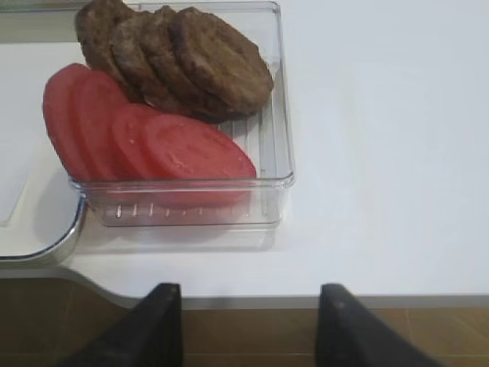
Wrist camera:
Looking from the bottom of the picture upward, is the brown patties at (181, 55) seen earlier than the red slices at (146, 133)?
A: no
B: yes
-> A: no
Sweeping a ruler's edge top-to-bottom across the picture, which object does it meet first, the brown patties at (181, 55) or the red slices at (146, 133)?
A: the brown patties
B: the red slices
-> A: the brown patties
